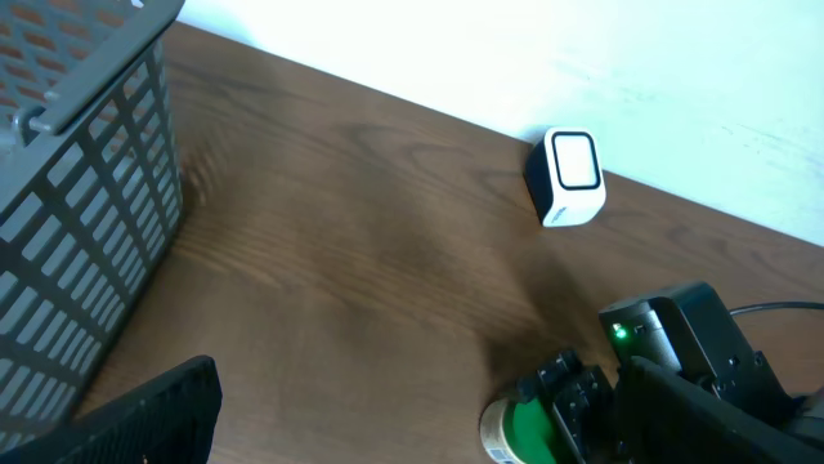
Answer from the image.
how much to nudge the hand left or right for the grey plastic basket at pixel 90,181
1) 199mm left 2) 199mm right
1)
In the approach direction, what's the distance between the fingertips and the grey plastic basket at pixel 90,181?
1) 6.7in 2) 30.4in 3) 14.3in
1)
